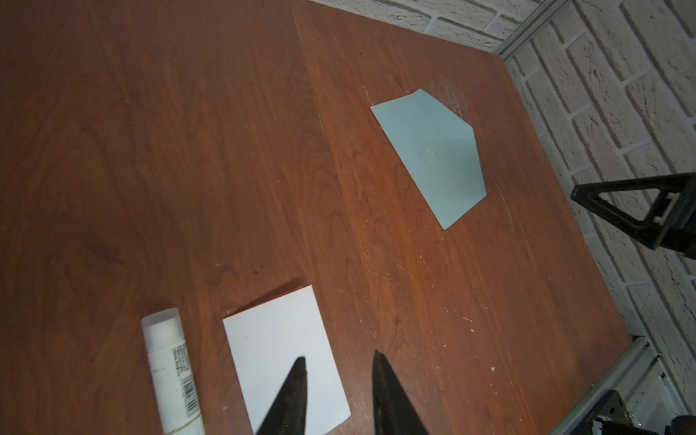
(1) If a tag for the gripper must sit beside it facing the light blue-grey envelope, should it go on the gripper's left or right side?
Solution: right
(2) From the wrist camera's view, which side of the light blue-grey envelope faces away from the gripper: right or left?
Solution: right
